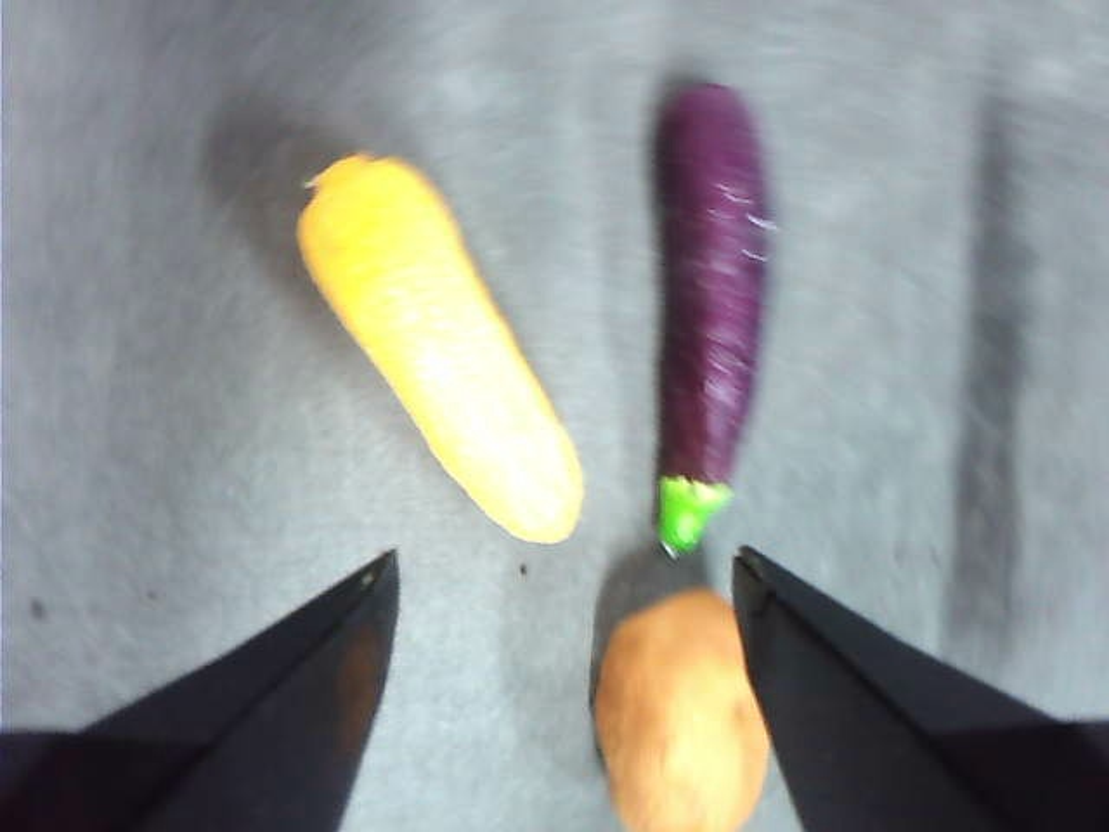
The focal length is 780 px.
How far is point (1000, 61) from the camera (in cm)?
39.2
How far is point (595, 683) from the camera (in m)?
0.305
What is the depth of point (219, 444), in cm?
24.3
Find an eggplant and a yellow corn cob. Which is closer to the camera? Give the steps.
Eggplant: pixel (718, 226), depth ≈ 28.2 cm
Yellow corn cob: pixel (383, 250), depth ≈ 22.8 cm
Comparison: 22.8 < 28.2
Answer: yellow corn cob
